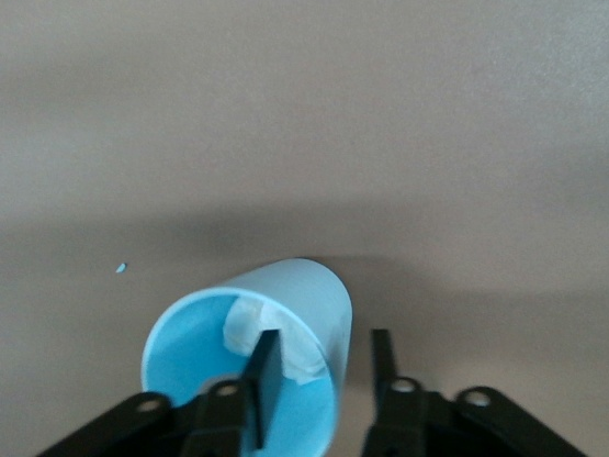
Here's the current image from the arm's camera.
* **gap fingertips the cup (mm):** 57
